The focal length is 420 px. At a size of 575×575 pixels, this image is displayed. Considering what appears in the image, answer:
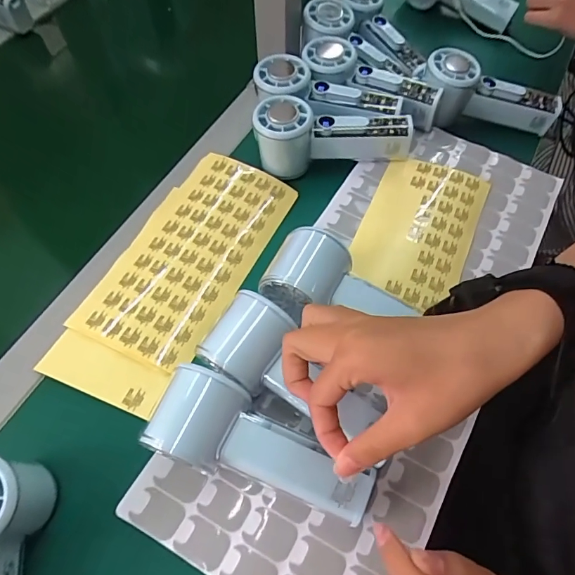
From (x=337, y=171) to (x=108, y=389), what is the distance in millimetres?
306

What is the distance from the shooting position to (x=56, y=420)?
0.322 meters

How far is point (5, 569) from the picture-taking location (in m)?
0.250

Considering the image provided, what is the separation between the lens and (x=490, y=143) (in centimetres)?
50.6

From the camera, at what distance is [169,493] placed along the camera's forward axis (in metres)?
0.287

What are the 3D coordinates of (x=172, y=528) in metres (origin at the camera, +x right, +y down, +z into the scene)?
(-0.078, 0.166, 0.274)

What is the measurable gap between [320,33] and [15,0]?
36.7 cm

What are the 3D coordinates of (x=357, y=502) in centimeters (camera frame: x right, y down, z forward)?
(4.6, 14.0, 25.7)

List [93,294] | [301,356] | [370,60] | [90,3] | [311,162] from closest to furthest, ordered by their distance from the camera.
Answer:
[301,356] < [93,294] < [311,162] < [370,60] < [90,3]

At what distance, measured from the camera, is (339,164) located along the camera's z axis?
0.452 meters

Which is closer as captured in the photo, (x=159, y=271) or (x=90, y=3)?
(x=159, y=271)

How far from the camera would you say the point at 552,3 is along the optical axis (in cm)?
50.5

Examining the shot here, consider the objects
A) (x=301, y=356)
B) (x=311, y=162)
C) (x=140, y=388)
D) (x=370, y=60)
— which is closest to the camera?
(x=301, y=356)

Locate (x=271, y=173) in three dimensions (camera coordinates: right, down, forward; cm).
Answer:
(-1.5, -11.5, 44.7)

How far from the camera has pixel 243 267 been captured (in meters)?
0.392

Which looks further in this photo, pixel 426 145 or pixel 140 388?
pixel 426 145

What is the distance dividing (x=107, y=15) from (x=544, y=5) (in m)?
0.606

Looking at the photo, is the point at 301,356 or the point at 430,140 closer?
the point at 301,356

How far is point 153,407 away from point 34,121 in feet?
1.915

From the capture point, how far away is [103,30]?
0.702 metres

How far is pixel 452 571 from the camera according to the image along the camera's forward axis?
201 millimetres

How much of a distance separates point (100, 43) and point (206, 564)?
2.458 feet

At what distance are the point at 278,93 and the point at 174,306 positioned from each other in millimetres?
233
